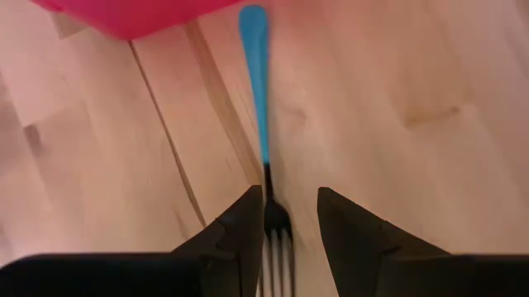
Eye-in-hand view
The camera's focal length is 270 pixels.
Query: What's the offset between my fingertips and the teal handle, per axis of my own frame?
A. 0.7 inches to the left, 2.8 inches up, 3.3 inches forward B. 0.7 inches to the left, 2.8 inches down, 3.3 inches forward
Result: A
